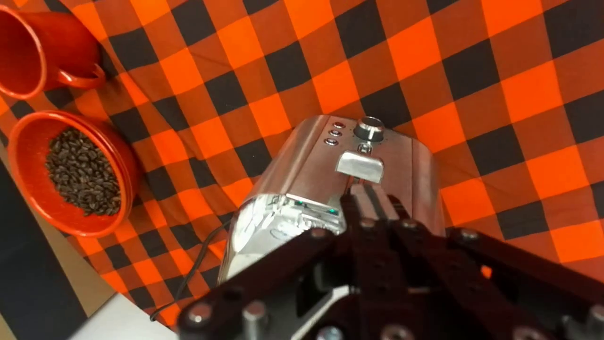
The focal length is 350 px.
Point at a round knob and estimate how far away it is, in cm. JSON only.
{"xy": [370, 125], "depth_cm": 30.2}
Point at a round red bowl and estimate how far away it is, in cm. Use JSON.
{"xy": [40, 125], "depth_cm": 41.2}
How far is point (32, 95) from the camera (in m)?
0.363
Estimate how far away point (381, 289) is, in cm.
8.9
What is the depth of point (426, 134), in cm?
34.6
